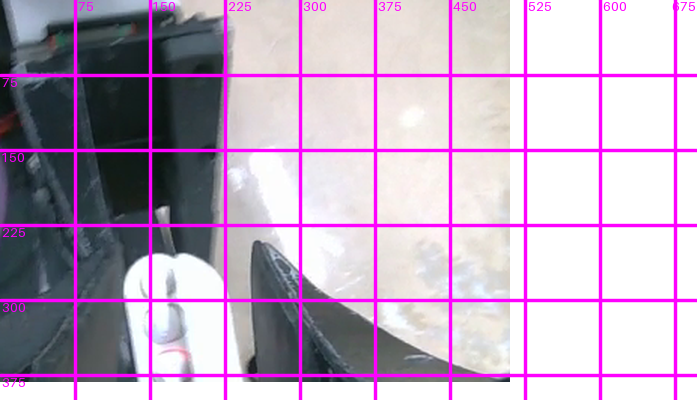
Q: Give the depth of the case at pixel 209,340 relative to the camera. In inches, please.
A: 7.9
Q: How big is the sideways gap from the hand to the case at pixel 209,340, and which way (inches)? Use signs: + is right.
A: 0.3
